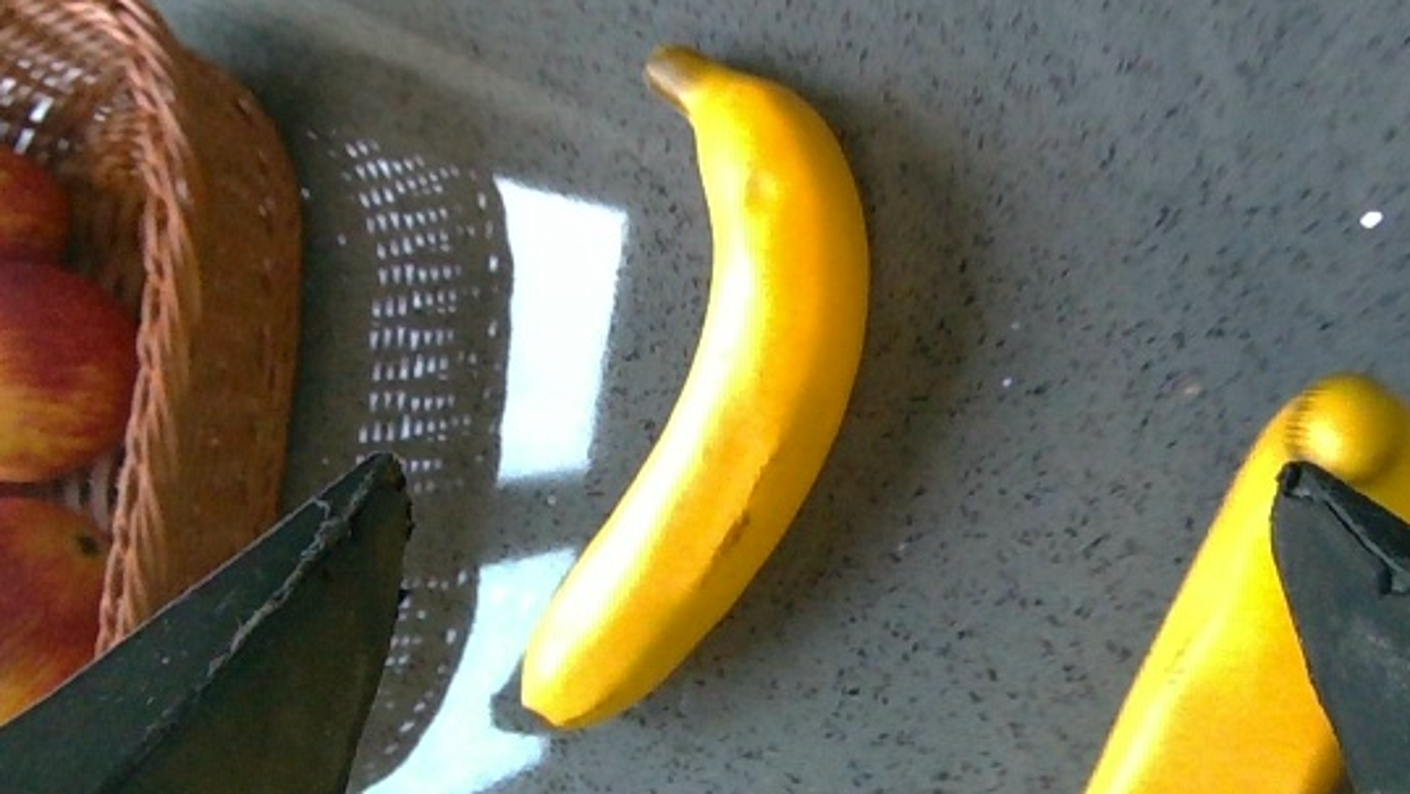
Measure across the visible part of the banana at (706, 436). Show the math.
Actual size ≈ 16.1 cm
Edge pixels: (655, 688), (779, 84)
Size in pixels = √((779 - 655)² + (688 - 84)²) = 617 px
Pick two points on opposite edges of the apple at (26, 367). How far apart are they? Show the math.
Actual size ≈ 7.2 cm
Edge pixels: (26, 263), (26, 480)
Size in pixels = 480 - 263 = 217 px
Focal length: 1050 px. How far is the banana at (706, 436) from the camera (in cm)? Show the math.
Distance from the camera = focal length × actual size / size in pixels = 1050 × 16.1 / 617 = 27.4 cm
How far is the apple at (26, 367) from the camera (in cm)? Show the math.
Distance from the camera = focal length × actual size / size in pixels = 1050 × 7.2 / 217 = 34.8 cm
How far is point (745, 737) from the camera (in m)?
0.282
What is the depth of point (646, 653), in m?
0.263
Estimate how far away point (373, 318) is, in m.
0.361
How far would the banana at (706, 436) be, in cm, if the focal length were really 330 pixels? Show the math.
Distance from the camera = focal length × actual size / size in pixels = 330 × 16.1 / 617 = 8.6 cm
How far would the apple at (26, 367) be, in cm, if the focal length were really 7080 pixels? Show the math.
Distance from the camera = focal length × actual size / size in pixels = 7080 × 7.2 / 217 = 234.9 cm
